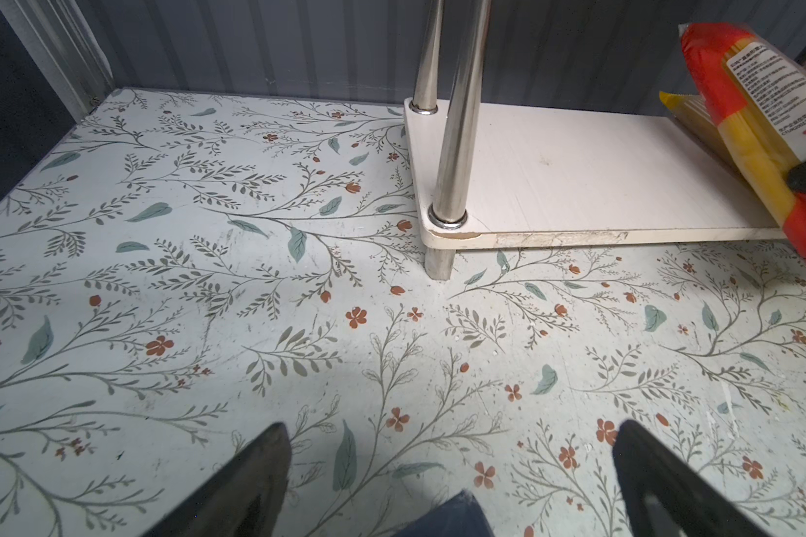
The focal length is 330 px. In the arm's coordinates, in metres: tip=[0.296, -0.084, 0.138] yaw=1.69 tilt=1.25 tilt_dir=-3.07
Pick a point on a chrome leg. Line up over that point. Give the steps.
Chrome leg: pixel (427, 77)
Spot straight below the gripper: (420, 519)
Gap right in the image ≈ -0.018 m (measured parallel to the ground, though from here the point appears right of the landing spot)
Gap up in the image ≈ 0.309 m
Image right, in the arm's axes = (cos(yaw), sin(yaw)) = (cos(1.69), sin(1.69)) = (-0.119, 0.993)
Image up, in the arm's axes = (-sin(yaw), cos(yaw)) = (-0.993, -0.119)
Move = gap right × image right + gap up × image up = -0.018 × (-0.119, 0.993) + 0.309 × (-0.993, -0.119) = (-0.305, -0.055) m
Goal = tip + move = (0.296, -0.084) + (-0.305, -0.055) = (-0.009, -0.139) m
Distance to move = √((-0.305)² + (-0.055)²) = 0.310 m
Already lined up (within 0.02 m)? 0.310 ≥ 0.02, so no
